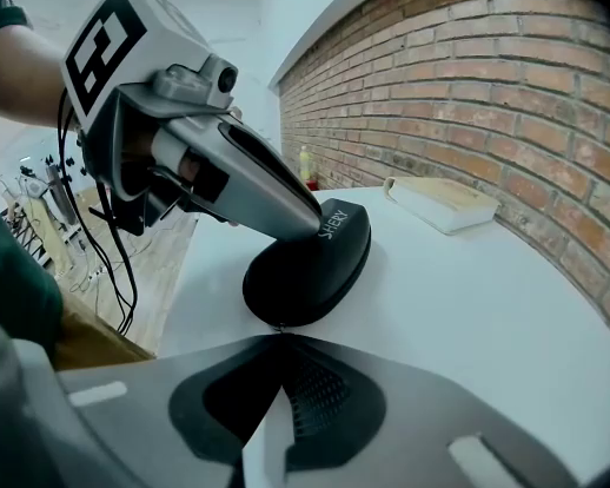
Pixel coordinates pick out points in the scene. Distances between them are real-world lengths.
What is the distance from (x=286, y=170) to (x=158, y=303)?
4.387ft

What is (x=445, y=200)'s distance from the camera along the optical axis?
24.0 cm

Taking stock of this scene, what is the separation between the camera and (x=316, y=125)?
1.12m

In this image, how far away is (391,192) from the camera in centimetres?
34.0

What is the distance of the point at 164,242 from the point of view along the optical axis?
4.982 feet

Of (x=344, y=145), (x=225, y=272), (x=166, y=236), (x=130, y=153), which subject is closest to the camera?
(x=130, y=153)

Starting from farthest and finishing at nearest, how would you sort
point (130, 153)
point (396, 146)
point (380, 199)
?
point (396, 146), point (380, 199), point (130, 153)

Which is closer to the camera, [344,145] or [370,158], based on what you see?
[370,158]

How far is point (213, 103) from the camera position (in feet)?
0.31

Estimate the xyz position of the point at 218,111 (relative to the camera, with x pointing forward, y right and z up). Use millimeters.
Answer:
(100, -58, 95)

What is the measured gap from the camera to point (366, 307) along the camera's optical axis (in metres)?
0.14

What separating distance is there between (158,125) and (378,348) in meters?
0.19

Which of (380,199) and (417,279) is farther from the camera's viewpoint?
(380,199)

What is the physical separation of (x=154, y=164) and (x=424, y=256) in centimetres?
26.9

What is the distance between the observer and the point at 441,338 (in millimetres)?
115

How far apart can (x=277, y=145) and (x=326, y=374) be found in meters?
2.55

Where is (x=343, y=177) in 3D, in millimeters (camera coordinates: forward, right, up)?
(950, 214, 365)

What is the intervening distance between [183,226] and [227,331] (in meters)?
2.14

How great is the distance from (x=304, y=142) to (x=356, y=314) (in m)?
1.55

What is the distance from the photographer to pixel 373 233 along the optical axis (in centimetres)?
24.1

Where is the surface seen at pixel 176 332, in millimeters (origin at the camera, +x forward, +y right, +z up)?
(109, -100, -71)

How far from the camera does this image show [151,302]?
3.057 ft

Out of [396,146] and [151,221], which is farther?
[396,146]
